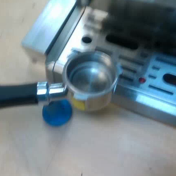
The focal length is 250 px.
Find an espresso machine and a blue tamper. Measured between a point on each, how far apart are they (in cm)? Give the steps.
Espresso machine: at (158, 32), depth ≈ 41.0 cm
Blue tamper: at (57, 112), depth ≈ 40.1 cm
Difference across the image ≈ 20.9 cm
Depth difference = 41.0 - 40.1 = 0.9 cm
Distance = √(difference across the image² + depth difference²) = √(20.9² + 0.9²) = 20.9 cm
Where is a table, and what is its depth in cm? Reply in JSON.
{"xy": [126, 147], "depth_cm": 39.6}
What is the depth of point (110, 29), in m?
0.423
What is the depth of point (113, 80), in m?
0.285
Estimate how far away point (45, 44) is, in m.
0.432
